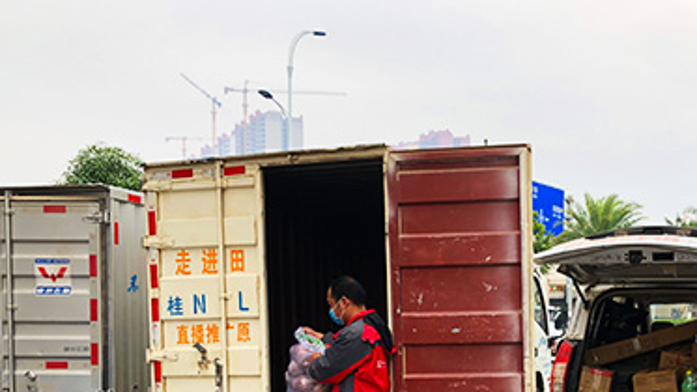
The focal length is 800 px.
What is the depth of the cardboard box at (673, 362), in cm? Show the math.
Opposite edges: (679, 344), (679, 381)
True span ≈ 27.1 cm
Span in pixels = 381 - 344 = 37 px
Depth = focal length · true span / span in pixels = 800 · 27.1 / 37 = 585.9 cm
